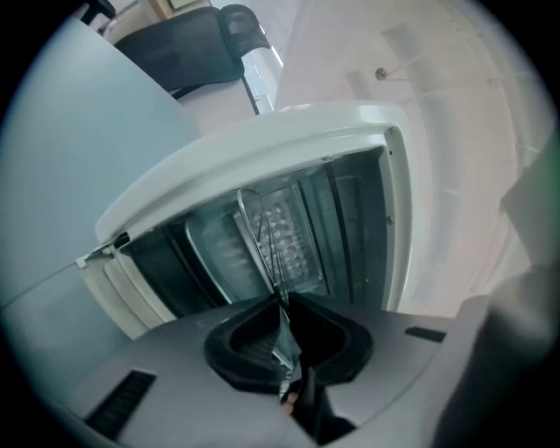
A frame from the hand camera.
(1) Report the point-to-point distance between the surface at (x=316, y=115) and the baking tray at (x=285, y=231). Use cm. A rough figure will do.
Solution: My estimate is 29 centimeters.
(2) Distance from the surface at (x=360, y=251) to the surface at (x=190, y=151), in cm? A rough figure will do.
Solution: About 17 centimeters apart.
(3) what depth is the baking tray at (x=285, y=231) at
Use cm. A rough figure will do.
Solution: Roughly 33 centimeters.
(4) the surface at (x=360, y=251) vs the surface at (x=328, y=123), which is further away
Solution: The surface at (x=360, y=251) lies farther out.
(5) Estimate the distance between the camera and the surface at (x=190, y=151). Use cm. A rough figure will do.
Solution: 5 centimeters, roughly.
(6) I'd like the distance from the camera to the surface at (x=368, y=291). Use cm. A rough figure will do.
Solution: Approximately 14 centimeters.
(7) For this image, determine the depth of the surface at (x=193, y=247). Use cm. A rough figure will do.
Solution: Somewhere near 9 centimeters.
